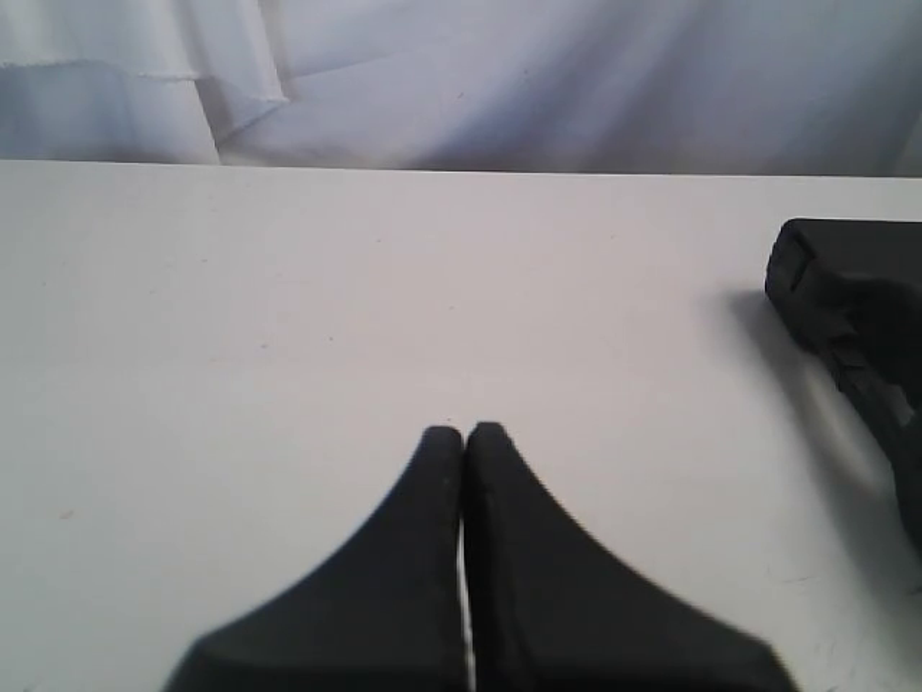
the case @ (859, 309) lateral offset from jaws (centimetres; count right as positive):
23
fingertips to the case @ (859, 309) along approach axis (centimetres):
28
